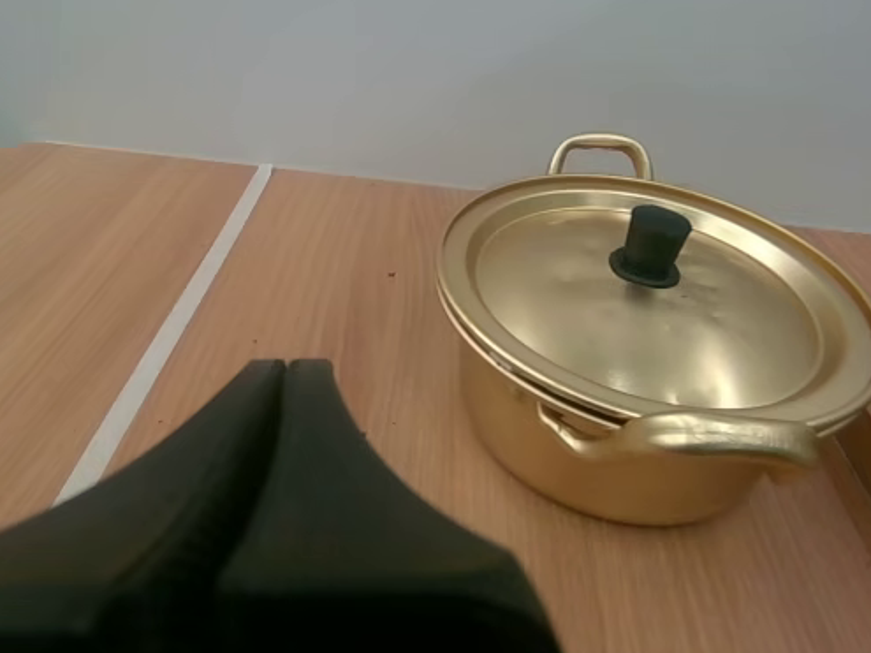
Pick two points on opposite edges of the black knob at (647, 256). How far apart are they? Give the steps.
Actual size ≈ 3.1 cm
Edge pixels: (639, 283), (664, 208)
Size in pixels = √((664 − 639)² + (283 − 208)²) = 79 px
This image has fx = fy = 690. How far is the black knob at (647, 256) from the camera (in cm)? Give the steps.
Depth = focal length × actual size / size in pixels = 690 × 3.1 / 79 = 27.1 cm
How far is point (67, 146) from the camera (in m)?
0.527
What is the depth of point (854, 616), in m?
0.237
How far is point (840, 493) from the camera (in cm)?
28.1
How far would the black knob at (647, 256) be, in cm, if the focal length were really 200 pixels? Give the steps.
Depth = focal length × actual size / size in pixels = 200 × 3.1 / 79 = 7.8 cm
